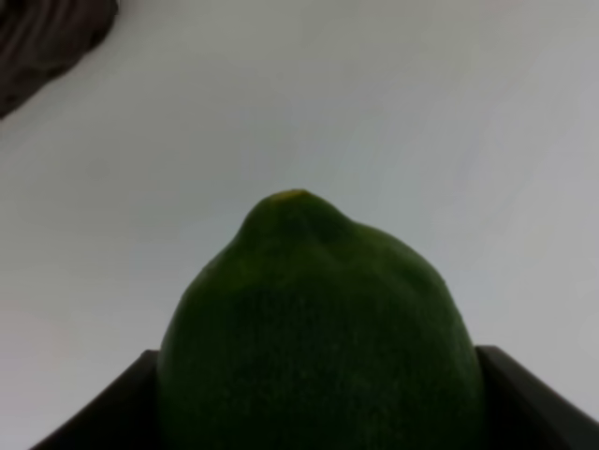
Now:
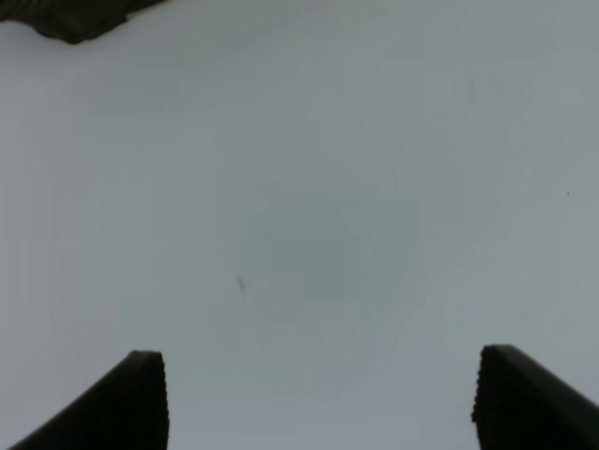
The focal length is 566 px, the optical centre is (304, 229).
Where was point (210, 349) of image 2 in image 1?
out of view
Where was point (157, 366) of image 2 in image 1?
on the gripper
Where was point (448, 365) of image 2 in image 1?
out of view
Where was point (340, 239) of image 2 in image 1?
out of view
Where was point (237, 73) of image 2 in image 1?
out of view
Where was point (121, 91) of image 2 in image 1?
out of view
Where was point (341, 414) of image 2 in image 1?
out of view
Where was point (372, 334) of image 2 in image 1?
out of view
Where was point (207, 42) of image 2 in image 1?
out of view
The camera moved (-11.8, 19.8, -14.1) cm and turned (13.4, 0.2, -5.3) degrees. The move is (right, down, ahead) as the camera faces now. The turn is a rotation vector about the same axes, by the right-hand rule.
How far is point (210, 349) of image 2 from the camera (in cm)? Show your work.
Match in image 1: out of view, so can't triangulate
Depth by eye ≈ 37.5 cm
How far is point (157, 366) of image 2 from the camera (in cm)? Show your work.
Match in image 1: it moves with the camera, so can't triangulate
Depth by eye ≈ 11.7 cm
